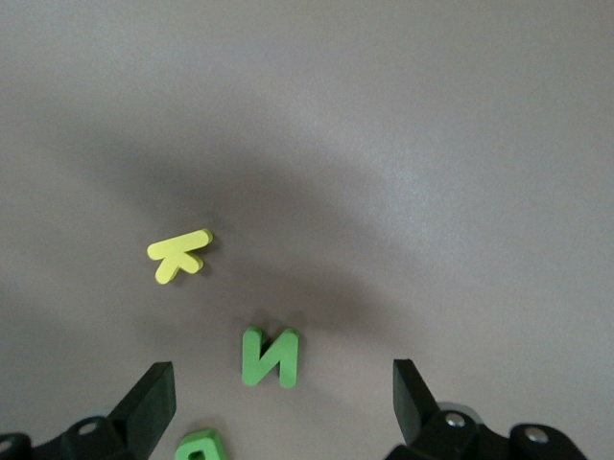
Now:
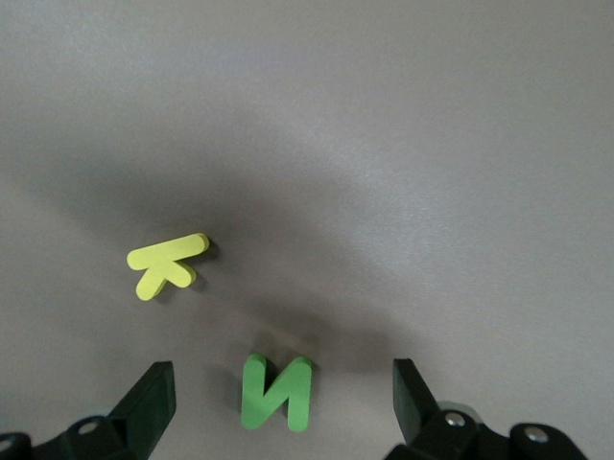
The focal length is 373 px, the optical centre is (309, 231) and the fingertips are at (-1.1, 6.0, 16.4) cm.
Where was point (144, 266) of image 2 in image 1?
[161, 257]
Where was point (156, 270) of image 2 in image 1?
[171, 260]
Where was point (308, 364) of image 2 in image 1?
[296, 335]
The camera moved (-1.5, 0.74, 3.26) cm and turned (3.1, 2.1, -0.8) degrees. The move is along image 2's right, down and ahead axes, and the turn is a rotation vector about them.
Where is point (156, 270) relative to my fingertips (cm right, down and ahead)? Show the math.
In image 1: (171, 260)
Lens distortion: small
Without the rotation = (171, 260) rotated by (-3.1, -2.1, 0.8) degrees = (154, 279)
Parallax in y = 279 - 270 = 9 px, too small to triangulate
Depth: about 15.5 cm
Right of the camera = (x - centre x) * depth / focal length = (156 - 309) * 15.5 / 373 = -6.4 cm
Down from the camera = (y - centre y) * depth / focal length = (270 - 231) * 15.5 / 373 = 1.6 cm
Offset = (right, down, depth) - fingertips = (-6.4, 1.6, 15.5) - (-1.1, 6.0, 16.4) = (-5.3, -4.4, -0.9) cm
Would the fingertips close on that exact spot? no
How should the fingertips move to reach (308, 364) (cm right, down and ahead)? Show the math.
In image 1: (296, 335)
Lens distortion: small
Without the rotation = (296, 335) rotated by (-3.1, -2.1, 0.8) degrees = (280, 357)
Parallax in x = 280 - 308 = -28 px
Pixels from centre = 280 - 309 = -29 px
Depth = (focal length * move right - pixels from centre * move ahead) / parallax = (373 * (-1.5) - (-29) * 3.26) / (-28) = (-559.5 - (-94.54)) / (-28) = -464.96 / (-28) = 16.6 cm
Right of the camera = (x - centre x) * depth / focal length = (308 - 309) * 16.6 / 373 = 0.0 cm
Down from the camera = (y - centre y) * depth / focal length = (364 - 231) * 16.6 / 373 = 5.9 cm
Offset = (right, down, depth) - fingertips = (0.0, 5.9, 16.6) - (-1.1, 6.0, 16.4) = (1.1, -0.1, 0.2) cm
Would the fingertips close on that exact spot? yes
